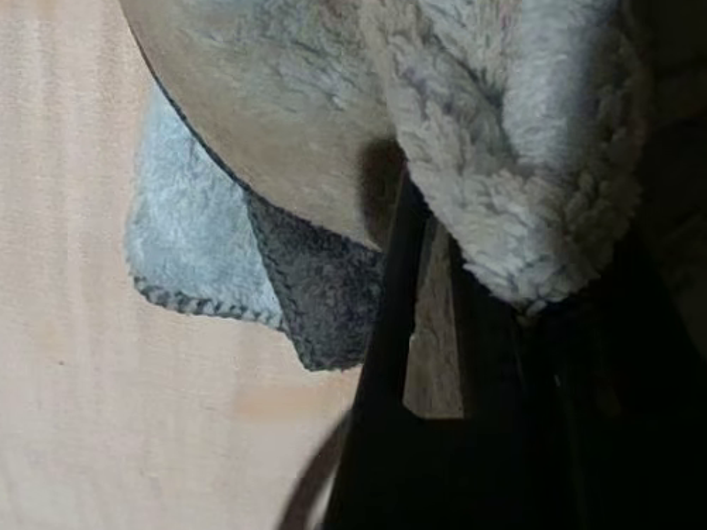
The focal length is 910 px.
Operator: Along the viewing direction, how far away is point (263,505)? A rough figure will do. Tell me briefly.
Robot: From where the picture was taken, point (263,505) is about 23 cm away.
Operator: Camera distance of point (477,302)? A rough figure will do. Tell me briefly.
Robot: The camera sees point (477,302) at a depth of 9 cm.
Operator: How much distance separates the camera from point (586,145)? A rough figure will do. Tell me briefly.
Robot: In camera coordinates, point (586,145) has a depth of 9 cm.
